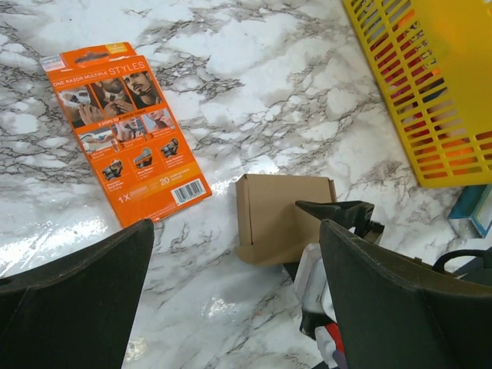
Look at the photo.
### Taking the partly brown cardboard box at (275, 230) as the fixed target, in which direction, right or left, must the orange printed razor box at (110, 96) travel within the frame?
Right.

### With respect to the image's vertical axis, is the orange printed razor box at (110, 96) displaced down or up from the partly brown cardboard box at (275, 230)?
Up.

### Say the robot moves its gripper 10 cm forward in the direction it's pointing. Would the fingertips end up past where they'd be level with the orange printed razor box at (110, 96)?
No.

